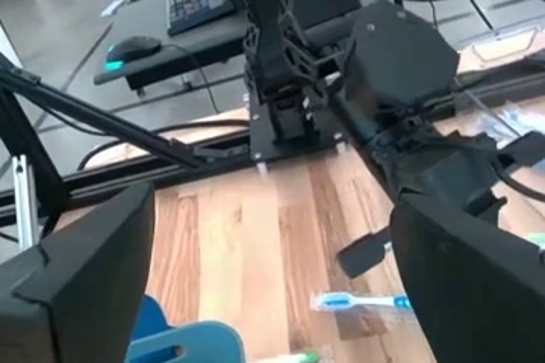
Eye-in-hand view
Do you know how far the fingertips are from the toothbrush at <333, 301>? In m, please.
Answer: Distance is 0.378 m.
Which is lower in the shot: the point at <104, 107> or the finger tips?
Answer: The finger tips are lower in the shot.
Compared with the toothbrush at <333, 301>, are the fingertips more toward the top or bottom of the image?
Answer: The fingertips are nearer the top of the image than the toothbrush at <333, 301>.
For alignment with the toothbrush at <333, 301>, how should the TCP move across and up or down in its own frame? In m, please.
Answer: It's 0.086 m to the right and 0.256 m down in the gripper's frame.
